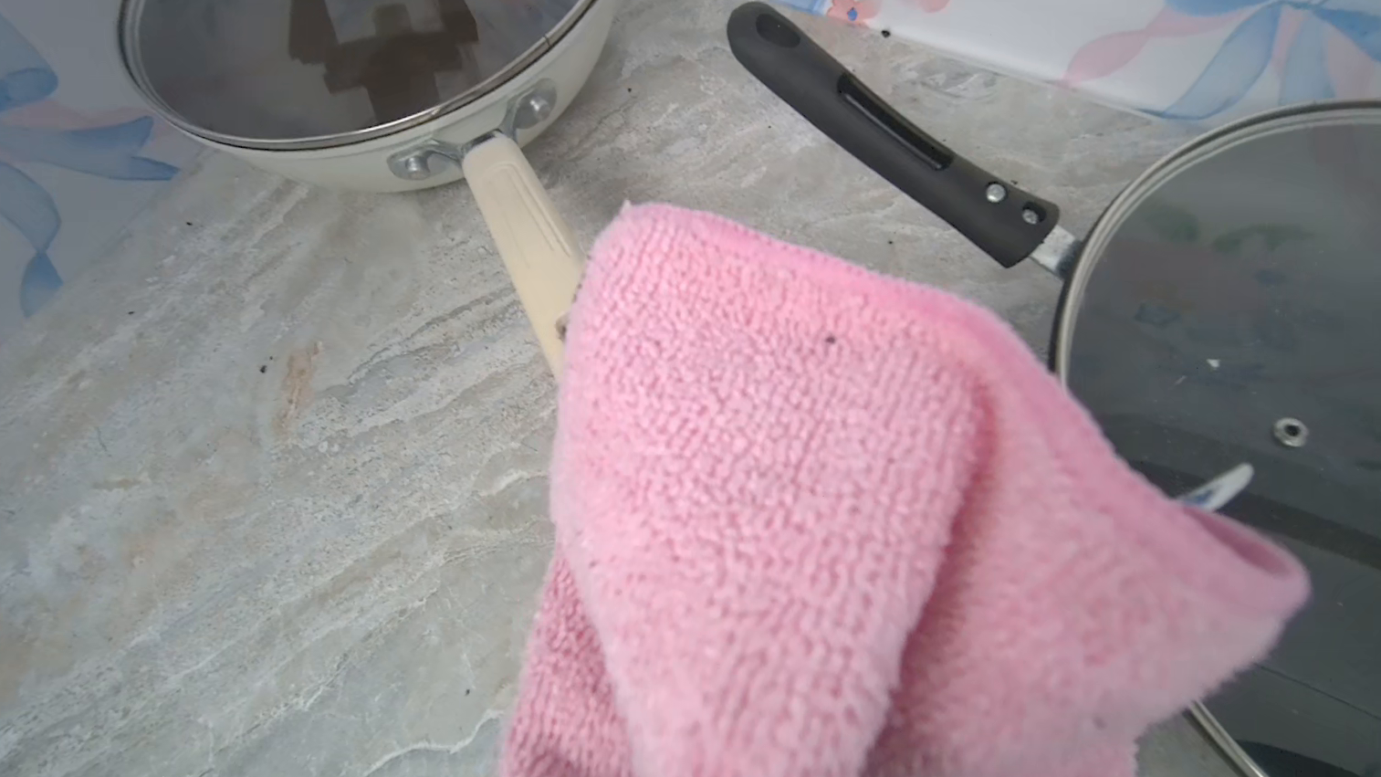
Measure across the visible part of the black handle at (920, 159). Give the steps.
Actual size ≈ 17.0 cm
Edges: (727, 24), (1039, 242)
Apparent size = sqrt((1039 - 727)^2 + (242 - 24)^2) = 381 px
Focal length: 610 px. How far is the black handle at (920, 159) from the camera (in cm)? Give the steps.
Distance from the camera = focal length * actual size / apparent size = 610 * 17.0 / 381 = 27.2 cm
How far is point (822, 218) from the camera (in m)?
0.394
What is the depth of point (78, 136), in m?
0.442
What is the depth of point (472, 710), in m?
0.292
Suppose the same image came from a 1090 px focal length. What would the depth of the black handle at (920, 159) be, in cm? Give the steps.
Distance from the camera = focal length * actual size / apparent size = 1090 * 17.0 / 381 = 48.6 cm
